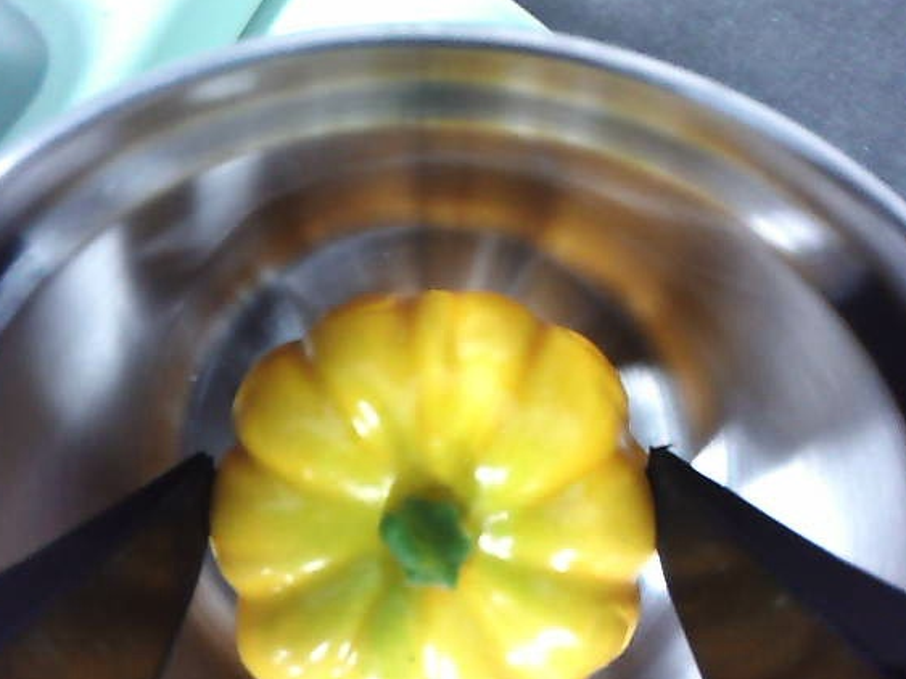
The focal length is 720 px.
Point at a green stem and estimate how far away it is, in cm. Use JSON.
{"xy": [424, 536], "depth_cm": 9.6}
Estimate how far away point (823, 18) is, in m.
0.20
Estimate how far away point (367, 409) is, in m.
0.10
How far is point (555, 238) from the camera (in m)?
0.14
